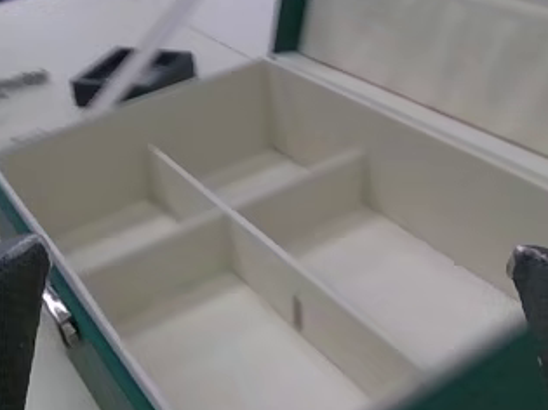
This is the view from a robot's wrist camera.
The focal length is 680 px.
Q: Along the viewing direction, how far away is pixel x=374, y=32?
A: About 353mm.
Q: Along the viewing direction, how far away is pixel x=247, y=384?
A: About 258mm.
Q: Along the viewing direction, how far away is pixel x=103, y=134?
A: About 333mm.
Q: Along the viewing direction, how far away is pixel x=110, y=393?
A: About 217mm.
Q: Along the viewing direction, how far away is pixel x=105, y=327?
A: About 203mm.
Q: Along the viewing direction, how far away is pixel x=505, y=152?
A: About 288mm.
